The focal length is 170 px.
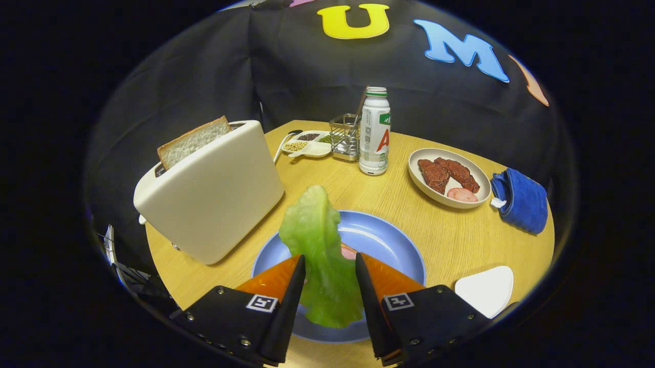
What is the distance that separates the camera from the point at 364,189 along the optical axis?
0.319 m

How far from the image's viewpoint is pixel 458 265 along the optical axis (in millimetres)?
156

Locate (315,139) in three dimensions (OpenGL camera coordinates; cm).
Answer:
(-5.0, 16.2, -47.2)

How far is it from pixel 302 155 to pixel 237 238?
306 mm

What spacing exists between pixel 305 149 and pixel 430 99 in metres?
0.479

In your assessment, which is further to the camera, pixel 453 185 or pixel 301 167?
pixel 301 167

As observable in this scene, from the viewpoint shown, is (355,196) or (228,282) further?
(355,196)

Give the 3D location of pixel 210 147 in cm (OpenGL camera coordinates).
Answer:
(-13.8, 5.0, -14.4)

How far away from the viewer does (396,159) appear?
0.399m

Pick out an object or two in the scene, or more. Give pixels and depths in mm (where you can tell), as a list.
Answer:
- wire rack (344, 136)
- round wooden table (450, 239): 198 mm
- blue plate (394, 245): 192 mm
- green lettuce leaf (320, 245): 127 mm
- cream toaster (210, 193): 157 mm
- white bottle (375, 132): 277 mm

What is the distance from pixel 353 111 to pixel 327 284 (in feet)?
2.089

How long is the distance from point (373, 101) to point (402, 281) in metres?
0.290

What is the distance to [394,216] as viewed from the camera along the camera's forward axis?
0.256 m

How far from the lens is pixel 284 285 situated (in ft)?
0.285

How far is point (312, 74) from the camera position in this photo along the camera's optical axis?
51.4cm

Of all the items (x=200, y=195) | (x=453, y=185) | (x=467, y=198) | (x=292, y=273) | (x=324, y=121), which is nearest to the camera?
(x=292, y=273)

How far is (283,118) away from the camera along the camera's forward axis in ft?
2.359

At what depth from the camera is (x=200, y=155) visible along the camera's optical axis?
5.28 inches
